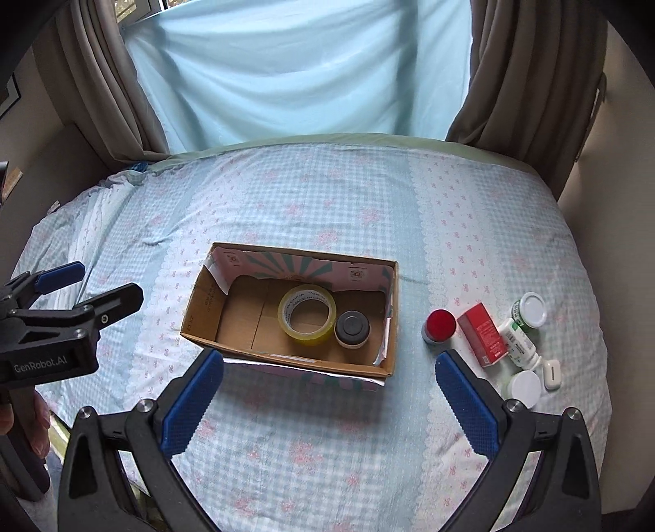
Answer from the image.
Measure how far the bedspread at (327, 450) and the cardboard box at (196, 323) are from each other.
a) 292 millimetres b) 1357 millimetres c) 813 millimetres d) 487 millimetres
a
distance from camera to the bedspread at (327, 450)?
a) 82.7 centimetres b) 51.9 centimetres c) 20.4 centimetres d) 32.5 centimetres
d
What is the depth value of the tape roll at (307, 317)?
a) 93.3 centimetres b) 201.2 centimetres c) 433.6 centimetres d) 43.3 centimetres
d
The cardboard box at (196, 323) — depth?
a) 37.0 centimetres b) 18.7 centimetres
a
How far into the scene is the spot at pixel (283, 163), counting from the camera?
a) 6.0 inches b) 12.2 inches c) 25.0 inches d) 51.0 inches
c
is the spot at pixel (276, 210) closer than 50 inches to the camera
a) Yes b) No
a
